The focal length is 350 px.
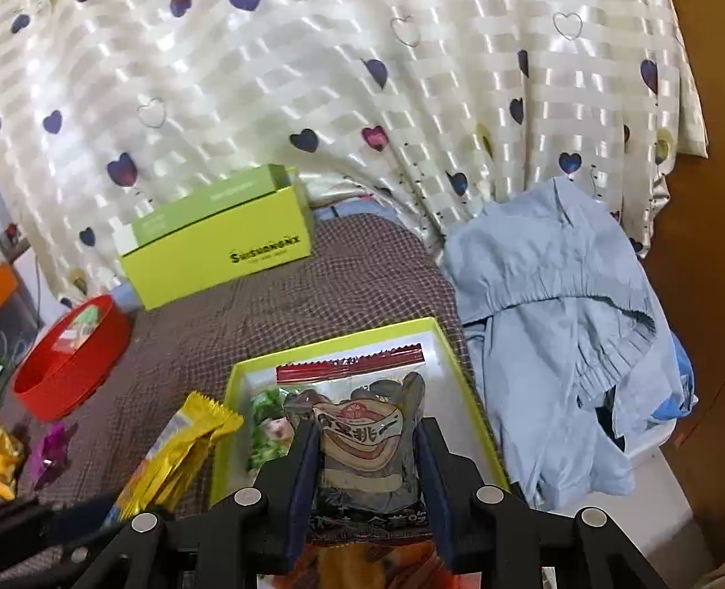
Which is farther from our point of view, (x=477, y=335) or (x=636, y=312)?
(x=477, y=335)

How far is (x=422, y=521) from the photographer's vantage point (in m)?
0.099

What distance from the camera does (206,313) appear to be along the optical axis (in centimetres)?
38.9

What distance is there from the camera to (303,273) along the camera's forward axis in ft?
1.275

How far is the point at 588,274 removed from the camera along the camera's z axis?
1.236ft

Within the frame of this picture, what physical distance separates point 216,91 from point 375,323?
0.460 m

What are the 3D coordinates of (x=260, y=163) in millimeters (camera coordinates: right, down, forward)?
(-169, -222, 540)

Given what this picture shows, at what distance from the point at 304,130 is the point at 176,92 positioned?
0.745 ft

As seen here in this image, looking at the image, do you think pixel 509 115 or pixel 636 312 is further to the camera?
pixel 509 115

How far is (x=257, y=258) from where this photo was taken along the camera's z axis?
1.442 ft

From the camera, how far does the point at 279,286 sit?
37.9cm

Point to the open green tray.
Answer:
[468, 402]

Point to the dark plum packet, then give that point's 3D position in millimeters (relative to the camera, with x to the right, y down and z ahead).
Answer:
[361,435], at (0, 50, 119)

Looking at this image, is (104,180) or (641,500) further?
(641,500)

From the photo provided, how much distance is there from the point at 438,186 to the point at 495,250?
160mm

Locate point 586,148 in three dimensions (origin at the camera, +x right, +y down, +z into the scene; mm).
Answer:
(394, -275, 496)

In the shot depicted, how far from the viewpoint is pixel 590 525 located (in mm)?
58

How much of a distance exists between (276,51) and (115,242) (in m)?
0.354

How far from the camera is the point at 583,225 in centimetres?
40.0
